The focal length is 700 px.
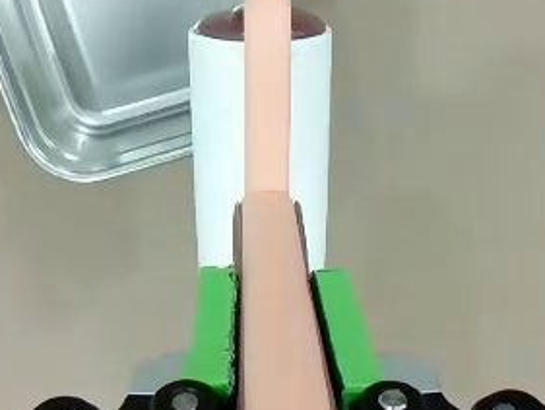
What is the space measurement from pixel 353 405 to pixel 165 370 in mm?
35

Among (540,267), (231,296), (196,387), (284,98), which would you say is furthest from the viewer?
(540,267)

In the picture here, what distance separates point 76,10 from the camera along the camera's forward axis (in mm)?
325

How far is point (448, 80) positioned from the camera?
0.359 m

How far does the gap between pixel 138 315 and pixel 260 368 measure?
279 millimetres

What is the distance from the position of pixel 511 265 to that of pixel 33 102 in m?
0.284

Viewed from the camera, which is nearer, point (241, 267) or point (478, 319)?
point (241, 267)

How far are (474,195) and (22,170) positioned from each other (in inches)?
9.74

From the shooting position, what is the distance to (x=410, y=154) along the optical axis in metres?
0.372

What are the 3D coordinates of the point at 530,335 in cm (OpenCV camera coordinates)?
(16.5, 8.6, 42.9)

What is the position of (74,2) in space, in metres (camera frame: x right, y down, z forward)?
(-0.097, -0.097, 0.324)

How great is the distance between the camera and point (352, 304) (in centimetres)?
14.2

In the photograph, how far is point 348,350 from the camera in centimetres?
12.9

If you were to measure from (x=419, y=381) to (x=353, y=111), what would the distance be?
0.250 meters

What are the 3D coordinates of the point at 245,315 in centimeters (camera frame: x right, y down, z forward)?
(-0.6, 2.2, 14.1)

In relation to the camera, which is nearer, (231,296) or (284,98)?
(231,296)

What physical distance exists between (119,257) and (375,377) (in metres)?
0.276

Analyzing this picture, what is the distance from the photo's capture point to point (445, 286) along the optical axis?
0.407 metres

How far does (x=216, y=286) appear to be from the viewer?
0.494 ft

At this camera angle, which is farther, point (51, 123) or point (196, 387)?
point (51, 123)

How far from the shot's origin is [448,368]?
0.431 meters

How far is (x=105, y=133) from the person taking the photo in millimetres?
333

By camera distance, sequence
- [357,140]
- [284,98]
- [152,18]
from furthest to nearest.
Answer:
[357,140] → [152,18] → [284,98]
